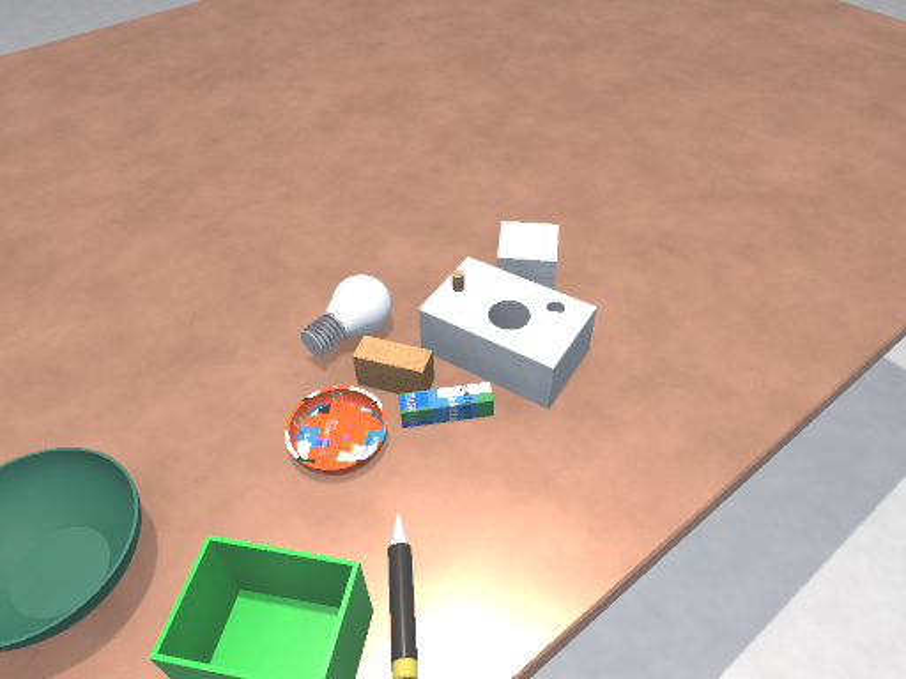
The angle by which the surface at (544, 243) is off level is 0 deg.
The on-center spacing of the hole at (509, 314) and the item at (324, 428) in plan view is 5.9 inches.
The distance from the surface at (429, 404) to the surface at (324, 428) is 3.1 inches.
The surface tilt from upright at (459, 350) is 0 deg.
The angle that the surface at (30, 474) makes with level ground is 67 deg.
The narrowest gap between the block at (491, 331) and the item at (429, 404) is 0.6 inches.
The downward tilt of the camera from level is 47 deg.
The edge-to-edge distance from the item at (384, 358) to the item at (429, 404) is 0.2 inches.
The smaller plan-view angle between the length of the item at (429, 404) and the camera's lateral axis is 9 deg.
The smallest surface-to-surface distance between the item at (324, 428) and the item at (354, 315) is 1.2 inches.
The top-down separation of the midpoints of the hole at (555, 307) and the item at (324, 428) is 7.2 inches.
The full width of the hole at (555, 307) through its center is 0.5 inches.
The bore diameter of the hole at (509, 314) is 1.3 inches.
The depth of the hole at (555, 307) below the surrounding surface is 0.4 inches.
